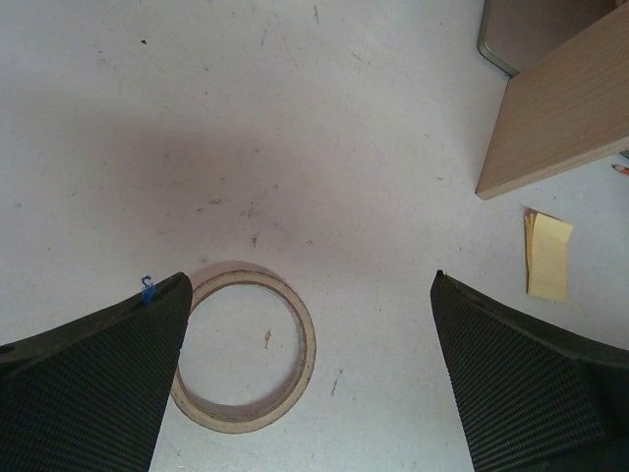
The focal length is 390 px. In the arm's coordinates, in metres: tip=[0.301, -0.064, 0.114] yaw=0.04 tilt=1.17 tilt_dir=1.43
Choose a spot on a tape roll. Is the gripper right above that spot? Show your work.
Tape roll: at (232, 420)
Going straight down, the gripper lands at: (244, 303)
Gap right in the picture ≈ -0.005 m
Gap up in the picture ≈ -0.067 m
Picture right, in the arm's axes = (cos(yaw), sin(yaw)) = (cos(0.04), sin(0.04)) = (0.999, 0.040)
Picture up, in the arm's axes = (-sin(yaw), cos(yaw)) = (-0.040, 0.999)
Move = gap right * picture right + gap up * picture up = -0.005 * (0.999, 0.040) + (-0.067) * (-0.040, 0.999) = (-0.002, -0.067) m
New position = tip + move = (0.301, -0.064) + (-0.002, -0.067) = (0.299, -0.131) m
Distance to move = sqrt((-0.002)^2 + (-0.067)^2) = 0.067 m
Lined up (within 0.02 m)? 0.067 >= 0.02, so no
